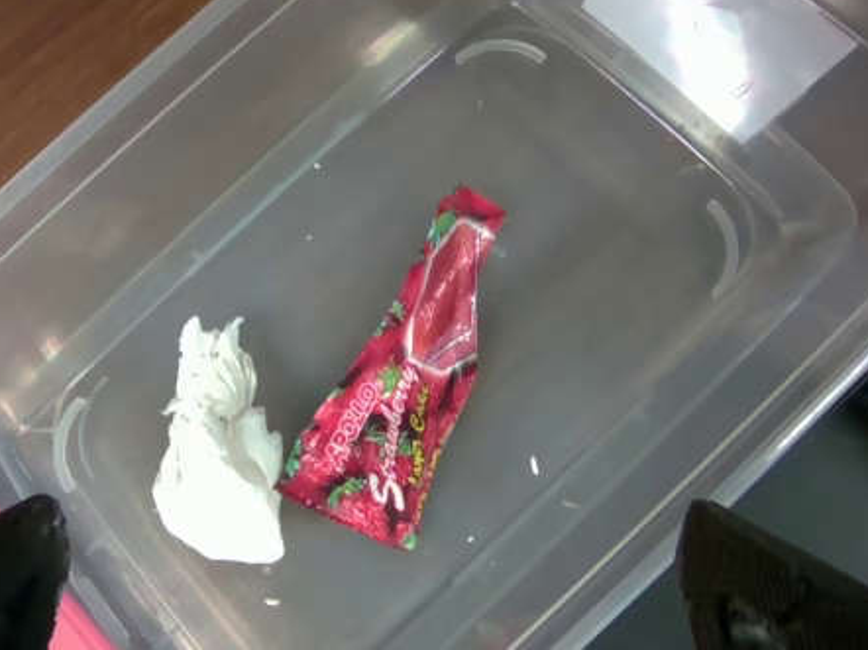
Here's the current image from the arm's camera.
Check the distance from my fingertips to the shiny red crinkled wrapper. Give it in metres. roughly 0.15 m
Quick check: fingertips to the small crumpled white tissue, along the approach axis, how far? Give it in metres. roughly 0.11 m
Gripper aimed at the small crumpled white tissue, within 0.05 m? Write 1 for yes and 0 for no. 0
